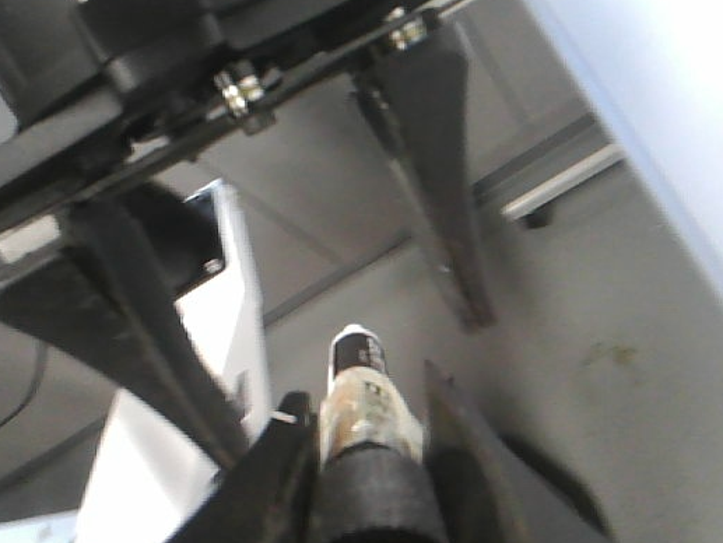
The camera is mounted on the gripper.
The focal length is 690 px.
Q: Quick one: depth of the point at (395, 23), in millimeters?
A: About 158 mm.
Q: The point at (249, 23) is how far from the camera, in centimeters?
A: Close to 13.0 cm.
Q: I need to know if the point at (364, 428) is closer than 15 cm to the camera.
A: Yes
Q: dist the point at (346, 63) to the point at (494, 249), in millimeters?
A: I get 1100 mm.
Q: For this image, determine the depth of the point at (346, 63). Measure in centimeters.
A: That's 16.1 cm.
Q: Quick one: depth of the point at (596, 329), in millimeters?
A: Around 1094 mm.
